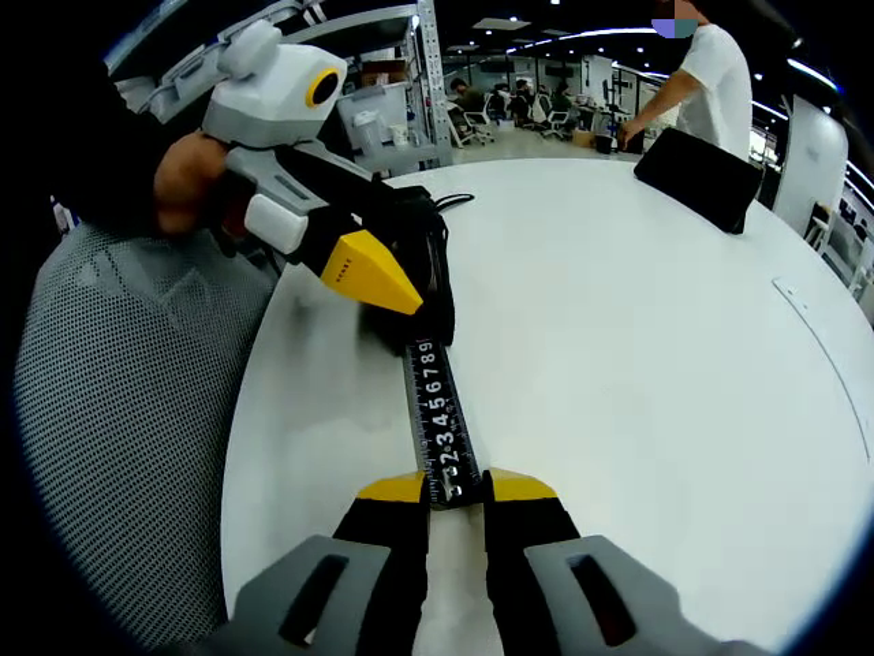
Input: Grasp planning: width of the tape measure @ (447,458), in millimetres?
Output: 24 millimetres
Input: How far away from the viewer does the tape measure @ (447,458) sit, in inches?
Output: 4.6 inches
